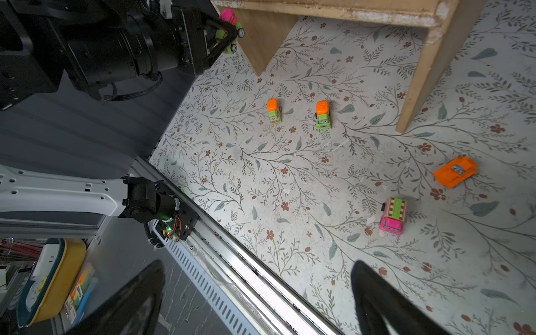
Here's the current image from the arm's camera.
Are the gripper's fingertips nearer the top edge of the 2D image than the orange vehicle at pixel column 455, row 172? No.
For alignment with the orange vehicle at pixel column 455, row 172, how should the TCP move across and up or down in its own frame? Right by 0.291 m, down by 0.048 m.
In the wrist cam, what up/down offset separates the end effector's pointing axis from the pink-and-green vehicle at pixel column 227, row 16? Up by 0.144 m.
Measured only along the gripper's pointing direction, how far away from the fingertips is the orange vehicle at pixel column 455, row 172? 0.174 m.
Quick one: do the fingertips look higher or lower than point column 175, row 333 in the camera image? Higher.
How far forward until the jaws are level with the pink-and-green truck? 0.157 m.
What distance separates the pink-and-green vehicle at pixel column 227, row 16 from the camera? 0.281 m.
